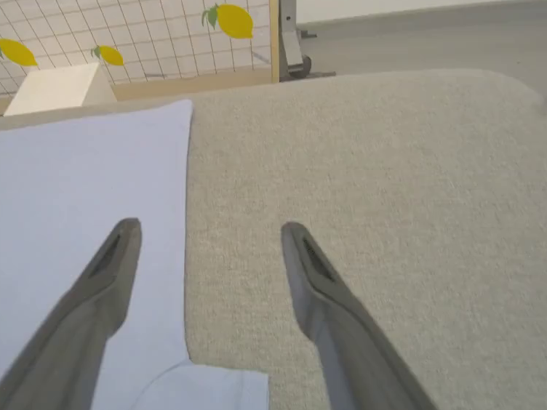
Q: Please report the distance between the lens and the spot at x=377, y=50. In centimeters, please.
A: Its depth is about 108.7 cm.
Q: Is the spot at x=220, y=321 nearer than 17 cm to the camera or not? Yes or no?
A: no
Q: Distance from camera: which is greater, the spot at x=260, y=9 or the spot at x=28, y=262?
A: That's the spot at x=260, y=9.
Q: what's the real distance the spot at x=220, y=321 to the spot at x=209, y=201
In centimeters, please.
A: Estimated: 11.6 cm.
